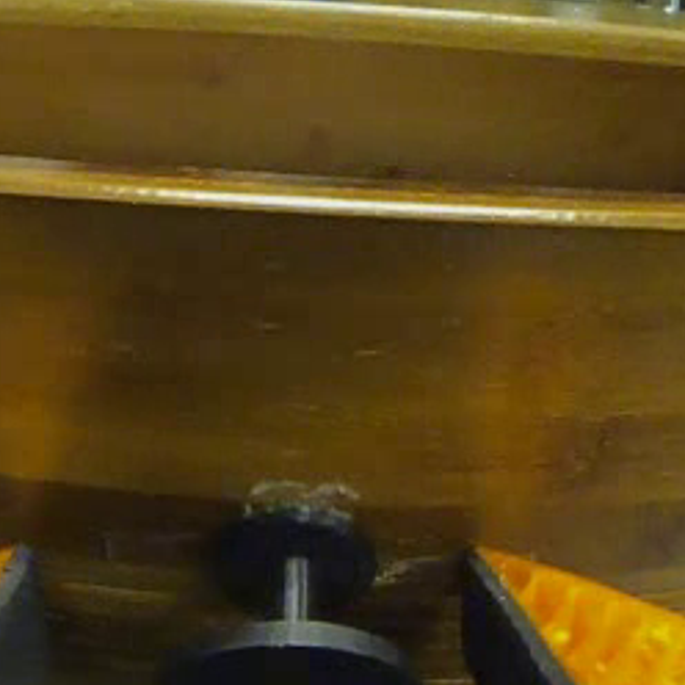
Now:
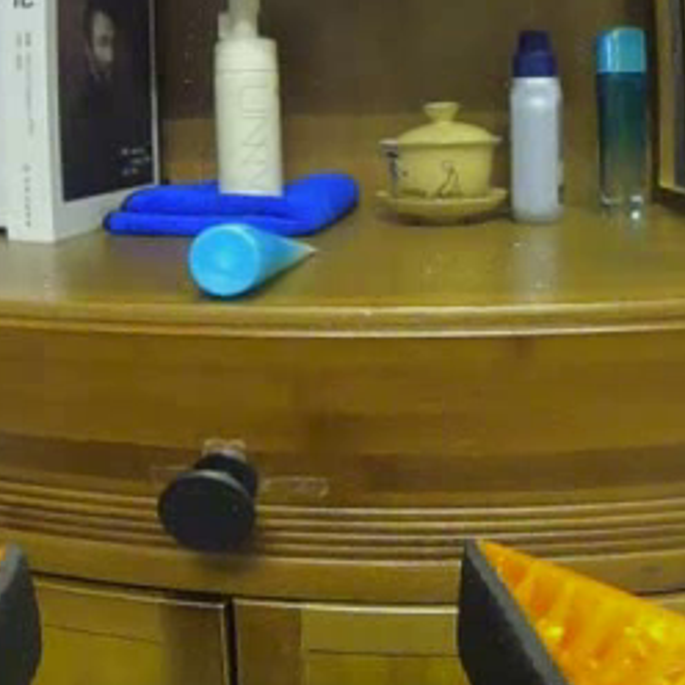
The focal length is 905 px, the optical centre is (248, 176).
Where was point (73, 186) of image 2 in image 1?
out of view
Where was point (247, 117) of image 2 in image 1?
out of view
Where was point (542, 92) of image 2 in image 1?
out of view
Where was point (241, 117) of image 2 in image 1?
out of view
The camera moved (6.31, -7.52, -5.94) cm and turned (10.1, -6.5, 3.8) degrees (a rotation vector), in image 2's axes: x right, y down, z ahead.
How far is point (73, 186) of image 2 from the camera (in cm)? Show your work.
Same point in image 1: out of view, so can't triangulate
Depth: about 57.8 cm
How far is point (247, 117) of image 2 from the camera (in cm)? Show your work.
Same point in image 1: out of view, so can't triangulate
Depth: about 60.8 cm
